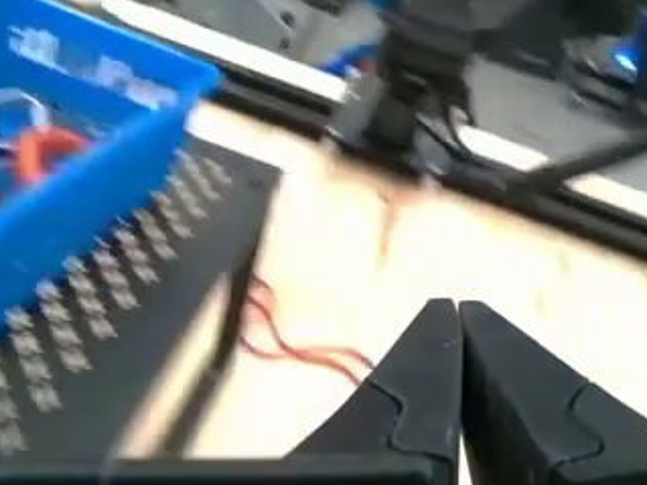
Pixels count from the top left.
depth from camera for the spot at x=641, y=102 The camera is 366.6 cm from the spot at x=641, y=102.
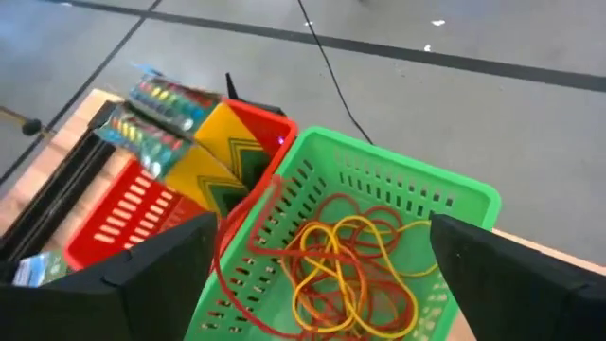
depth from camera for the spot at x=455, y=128 The camera is 125.9 cm from the spot at x=455, y=128.
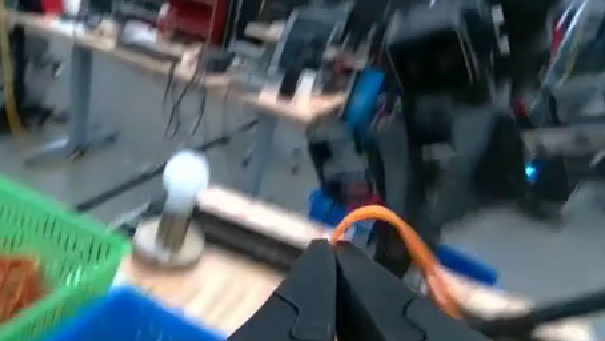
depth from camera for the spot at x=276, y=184 The camera is 295.6 cm from the spot at x=276, y=184.
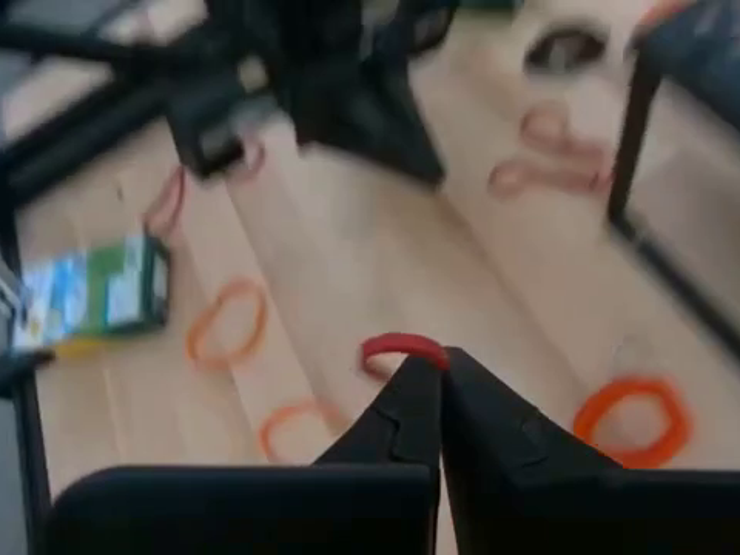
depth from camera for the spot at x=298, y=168 The camera is 39.2 cm from the spot at x=298, y=168.
